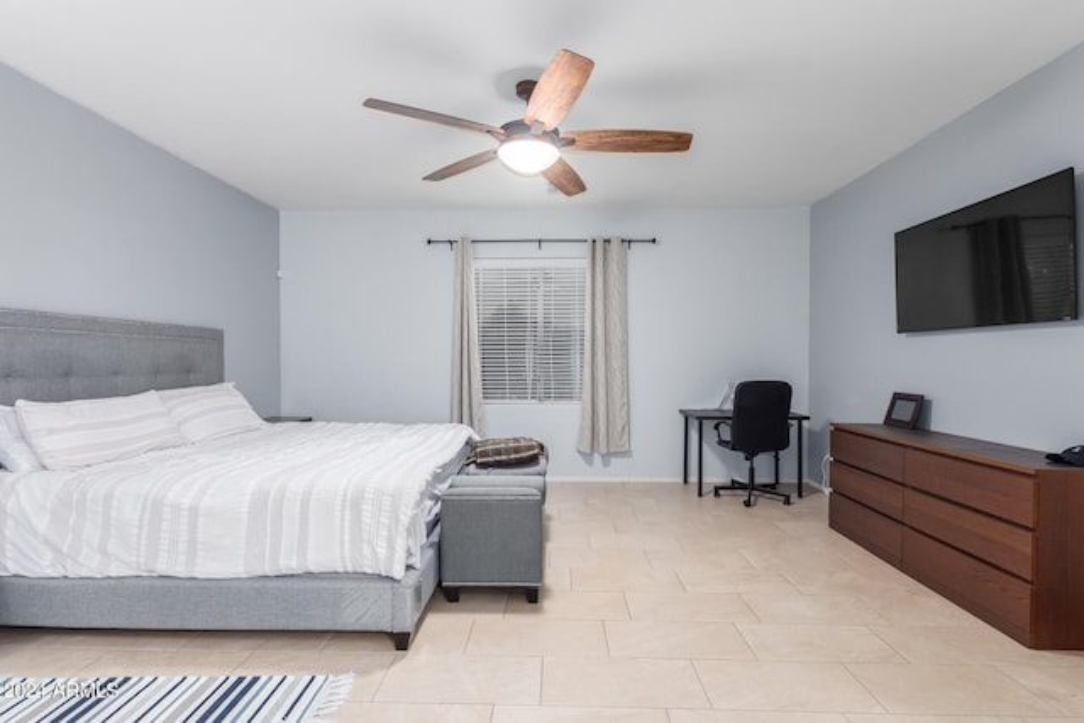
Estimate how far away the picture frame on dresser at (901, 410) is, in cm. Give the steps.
Endpoints: (909, 392), (902, 428)
Physical size ≈ 23.5 cm
Apparent size = √((909 - 902)² + (428 - 392)²) = 37 px
Focal length ≈ 530 px
Depth = focal length · physical size / apparent size = 530 · 23.5 / 37 = 336.6 cm
